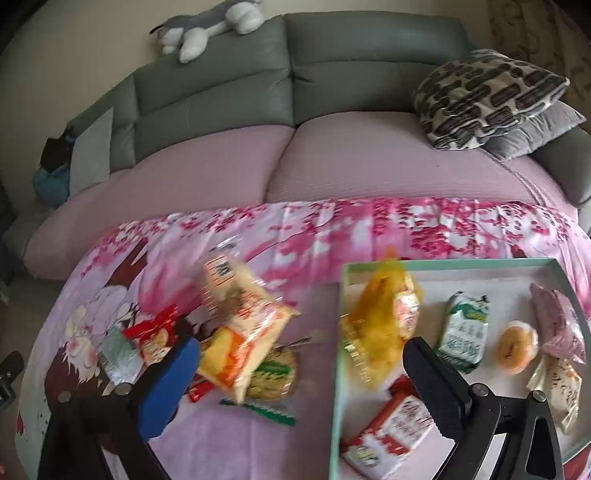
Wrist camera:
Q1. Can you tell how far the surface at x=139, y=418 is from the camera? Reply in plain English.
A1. The surface at x=139, y=418 has a depth from the camera of 4.8 centimeters.

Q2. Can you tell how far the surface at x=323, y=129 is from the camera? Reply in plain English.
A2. The surface at x=323, y=129 has a depth from the camera of 66.4 centimeters.

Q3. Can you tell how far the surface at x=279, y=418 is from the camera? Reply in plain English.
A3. The surface at x=279, y=418 has a depth from the camera of 15.1 centimeters.

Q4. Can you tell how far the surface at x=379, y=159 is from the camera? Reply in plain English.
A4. The surface at x=379, y=159 has a depth from the camera of 44.7 centimeters.

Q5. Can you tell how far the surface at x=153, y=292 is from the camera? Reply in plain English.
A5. The surface at x=153, y=292 has a depth from the camera of 28.6 centimeters.

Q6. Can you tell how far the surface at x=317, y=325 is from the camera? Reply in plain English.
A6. The surface at x=317, y=325 has a depth from the camera of 22.1 centimeters.

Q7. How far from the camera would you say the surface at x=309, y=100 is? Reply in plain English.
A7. The picture puts the surface at x=309, y=100 at a depth of 81.1 centimeters.

